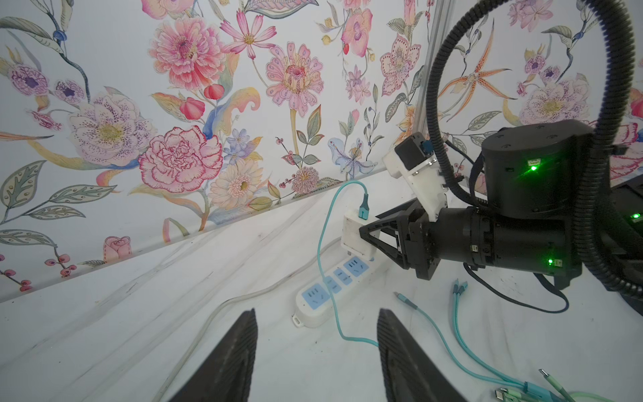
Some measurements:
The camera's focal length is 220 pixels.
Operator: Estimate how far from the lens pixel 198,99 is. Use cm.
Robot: about 44.5 centimetres
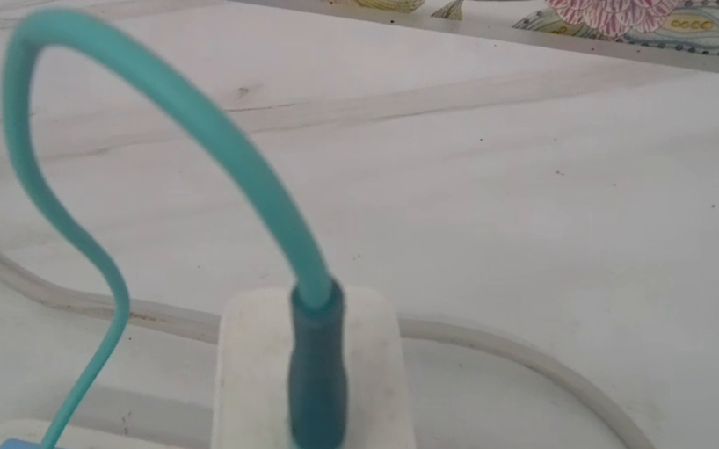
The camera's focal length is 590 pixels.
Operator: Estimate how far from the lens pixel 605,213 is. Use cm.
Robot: about 27.4 centimetres
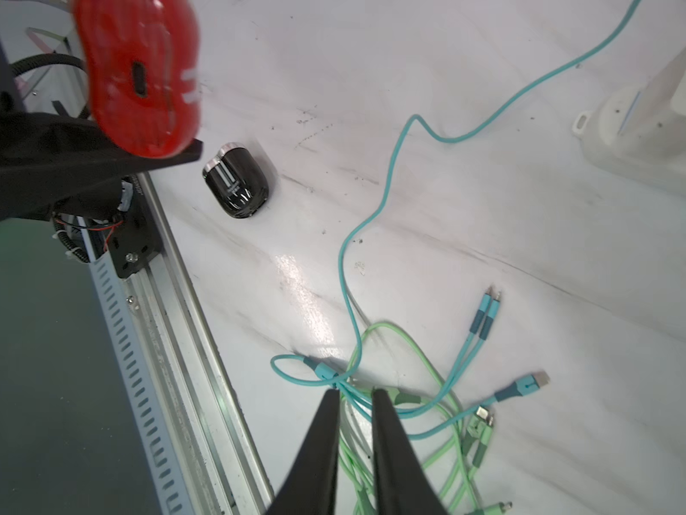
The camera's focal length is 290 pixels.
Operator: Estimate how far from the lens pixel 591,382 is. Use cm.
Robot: about 20.7 centimetres
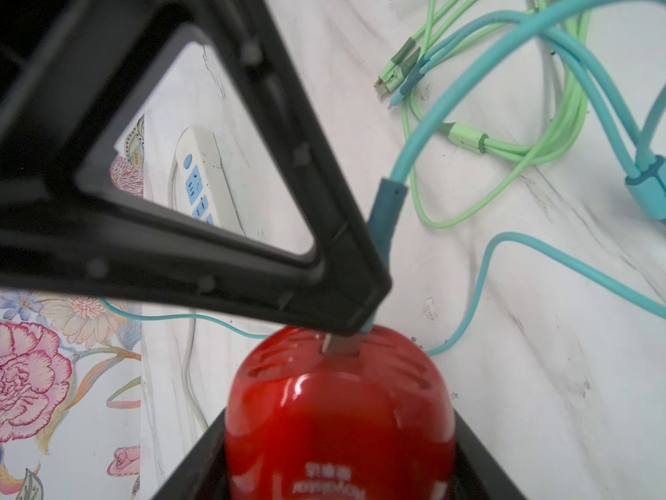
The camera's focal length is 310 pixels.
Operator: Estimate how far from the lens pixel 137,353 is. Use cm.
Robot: about 57.5 centimetres
